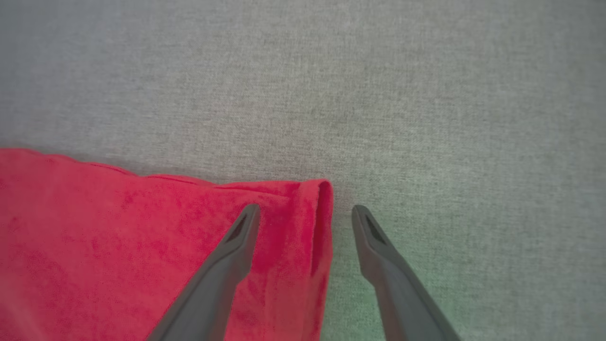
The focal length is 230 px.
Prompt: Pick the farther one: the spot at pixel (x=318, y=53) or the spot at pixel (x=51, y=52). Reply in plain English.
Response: It's the spot at pixel (x=51, y=52).

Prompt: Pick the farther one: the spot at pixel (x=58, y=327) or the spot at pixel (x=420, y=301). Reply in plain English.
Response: It's the spot at pixel (x=58, y=327).

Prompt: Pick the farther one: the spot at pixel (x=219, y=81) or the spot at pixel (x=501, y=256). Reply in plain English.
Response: It's the spot at pixel (x=219, y=81).

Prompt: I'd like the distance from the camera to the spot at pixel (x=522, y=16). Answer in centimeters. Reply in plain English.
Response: Roughly 12.5 cm from the viewpoint.

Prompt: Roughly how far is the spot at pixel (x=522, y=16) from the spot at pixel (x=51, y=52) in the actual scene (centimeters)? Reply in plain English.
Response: 30.9 cm or so.

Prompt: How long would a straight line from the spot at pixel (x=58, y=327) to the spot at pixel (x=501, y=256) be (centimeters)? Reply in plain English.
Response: Best guess: 22.8 cm.

